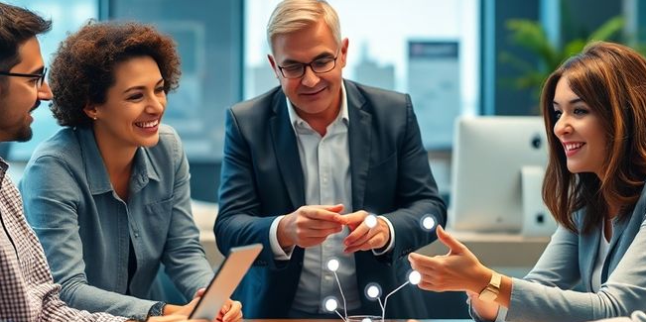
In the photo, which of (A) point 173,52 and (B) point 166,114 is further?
(B) point 166,114

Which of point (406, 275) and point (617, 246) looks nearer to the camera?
point (617, 246)

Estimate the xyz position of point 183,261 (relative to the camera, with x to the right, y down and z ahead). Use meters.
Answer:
(-0.41, 0.29, 2.91)

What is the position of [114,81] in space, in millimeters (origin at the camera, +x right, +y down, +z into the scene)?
(-583, -222, 2758)

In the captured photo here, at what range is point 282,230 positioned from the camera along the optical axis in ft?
8.90

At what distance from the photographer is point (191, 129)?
338 inches

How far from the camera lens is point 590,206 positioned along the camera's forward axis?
257cm

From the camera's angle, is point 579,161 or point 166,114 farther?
point 166,114

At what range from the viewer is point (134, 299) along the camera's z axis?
97.9 inches

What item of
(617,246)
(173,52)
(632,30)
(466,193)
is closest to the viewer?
(617,246)

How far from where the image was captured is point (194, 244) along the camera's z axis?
2938 mm

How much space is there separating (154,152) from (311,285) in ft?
2.02

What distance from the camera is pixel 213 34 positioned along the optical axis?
8601 mm

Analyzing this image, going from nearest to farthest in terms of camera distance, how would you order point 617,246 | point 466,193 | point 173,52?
point 617,246
point 173,52
point 466,193

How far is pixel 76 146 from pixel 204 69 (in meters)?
5.91

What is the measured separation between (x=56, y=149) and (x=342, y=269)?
903 millimetres

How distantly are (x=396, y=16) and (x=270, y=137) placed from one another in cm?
587

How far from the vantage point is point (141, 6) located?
8526mm

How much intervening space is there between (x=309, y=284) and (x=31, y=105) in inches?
42.4

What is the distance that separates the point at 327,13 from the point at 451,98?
19.2 ft

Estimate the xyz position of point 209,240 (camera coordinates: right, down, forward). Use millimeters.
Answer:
(-459, 322, 4027)

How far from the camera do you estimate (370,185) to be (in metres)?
3.04

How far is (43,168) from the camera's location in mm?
2640
